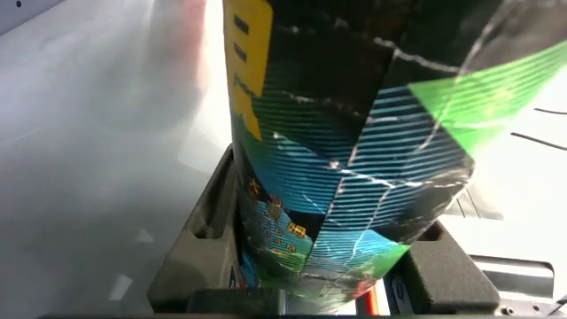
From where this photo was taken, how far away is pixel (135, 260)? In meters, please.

0.170 m.

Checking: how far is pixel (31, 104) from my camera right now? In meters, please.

0.210 m.

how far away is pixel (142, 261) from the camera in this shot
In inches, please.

6.7 in.

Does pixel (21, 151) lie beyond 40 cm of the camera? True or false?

False.

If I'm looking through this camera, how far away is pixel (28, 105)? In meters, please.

0.209 m.

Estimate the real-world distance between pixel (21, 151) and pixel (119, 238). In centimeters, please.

9.1 cm.

